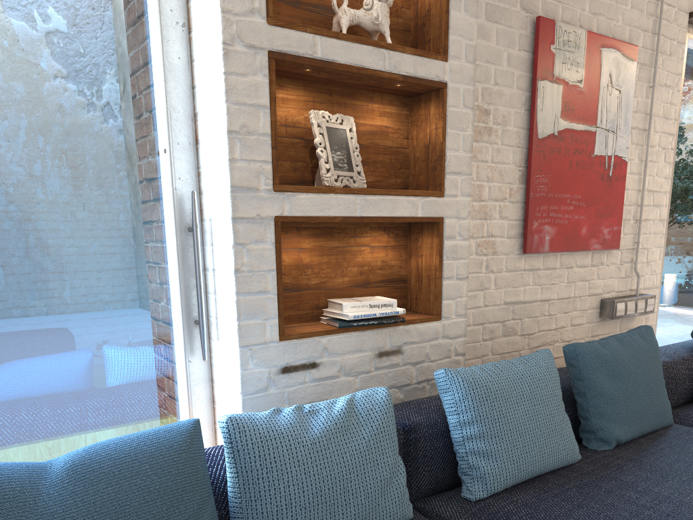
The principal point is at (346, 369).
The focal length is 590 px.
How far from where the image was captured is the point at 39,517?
44.5 inches

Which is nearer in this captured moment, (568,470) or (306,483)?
(306,483)

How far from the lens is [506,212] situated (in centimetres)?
254

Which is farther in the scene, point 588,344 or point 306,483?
point 588,344

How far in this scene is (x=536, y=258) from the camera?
2.71 metres

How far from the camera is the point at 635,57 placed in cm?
282

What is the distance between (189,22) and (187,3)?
49mm

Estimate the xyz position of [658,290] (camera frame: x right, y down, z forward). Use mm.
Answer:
(1832, -468, 3460)

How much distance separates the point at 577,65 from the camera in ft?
8.48

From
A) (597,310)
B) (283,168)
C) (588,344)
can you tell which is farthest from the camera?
(597,310)

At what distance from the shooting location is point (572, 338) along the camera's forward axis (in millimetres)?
2988

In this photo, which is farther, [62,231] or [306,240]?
[306,240]

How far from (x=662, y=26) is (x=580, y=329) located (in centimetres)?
156

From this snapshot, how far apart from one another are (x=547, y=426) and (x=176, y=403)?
1213 mm

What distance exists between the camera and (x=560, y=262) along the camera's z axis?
2821 millimetres

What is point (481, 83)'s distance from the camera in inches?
91.6

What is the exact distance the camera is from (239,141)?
1622 millimetres

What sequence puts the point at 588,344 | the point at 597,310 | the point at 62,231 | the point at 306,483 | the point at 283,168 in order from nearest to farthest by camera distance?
the point at 306,483 → the point at 62,231 → the point at 283,168 → the point at 588,344 → the point at 597,310

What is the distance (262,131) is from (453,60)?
2.58ft

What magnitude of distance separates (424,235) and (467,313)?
484 mm

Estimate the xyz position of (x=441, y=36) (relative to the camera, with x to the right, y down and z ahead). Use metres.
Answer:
(0.32, -1.11, 1.97)

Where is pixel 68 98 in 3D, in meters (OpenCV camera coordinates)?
(-0.76, -0.74, 1.60)

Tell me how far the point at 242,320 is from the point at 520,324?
4.91ft
